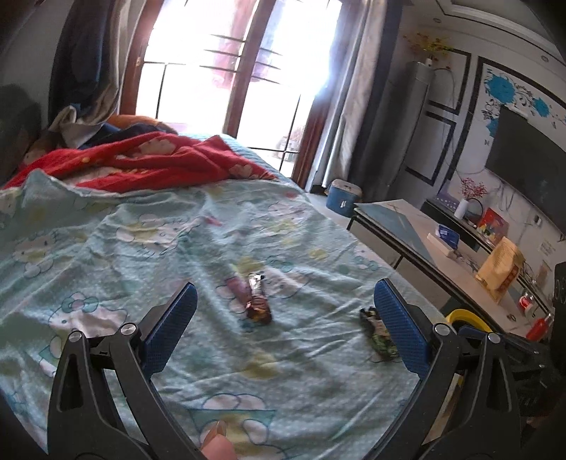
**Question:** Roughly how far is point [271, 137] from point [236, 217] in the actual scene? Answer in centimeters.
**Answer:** around 167 centimetres

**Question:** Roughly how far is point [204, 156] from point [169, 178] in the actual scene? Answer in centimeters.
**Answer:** around 9 centimetres

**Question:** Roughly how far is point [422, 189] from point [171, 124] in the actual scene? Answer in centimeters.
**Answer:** around 258 centimetres

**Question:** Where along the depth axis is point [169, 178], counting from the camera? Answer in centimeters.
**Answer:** around 38 centimetres

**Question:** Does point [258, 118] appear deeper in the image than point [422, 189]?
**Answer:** no

